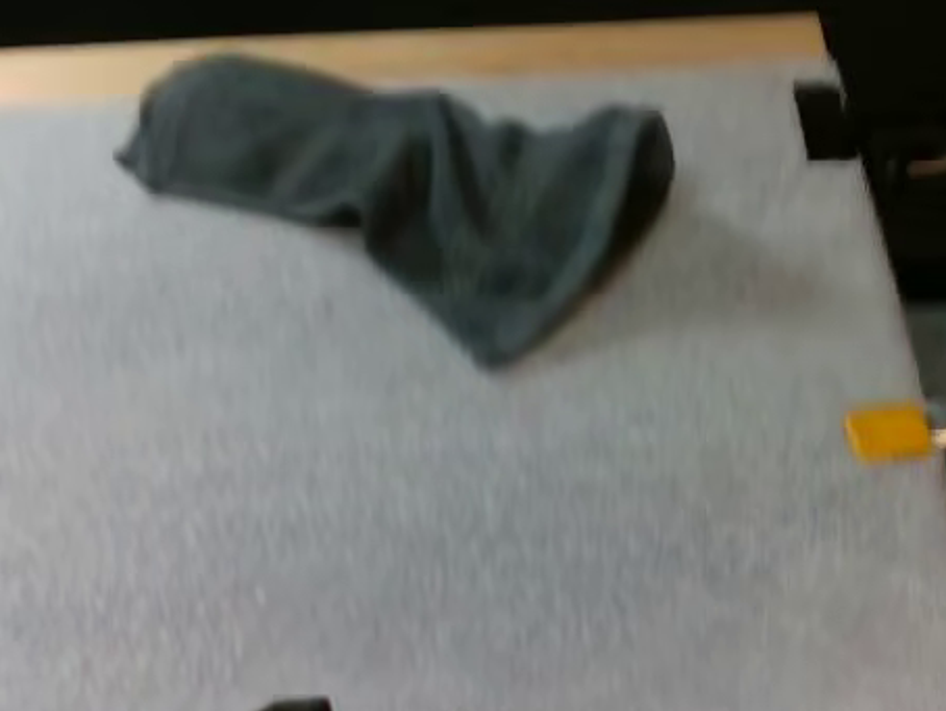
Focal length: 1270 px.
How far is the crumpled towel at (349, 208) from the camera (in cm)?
63.2
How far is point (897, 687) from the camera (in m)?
0.444
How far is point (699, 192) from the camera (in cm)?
62.7
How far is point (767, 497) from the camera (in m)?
0.506
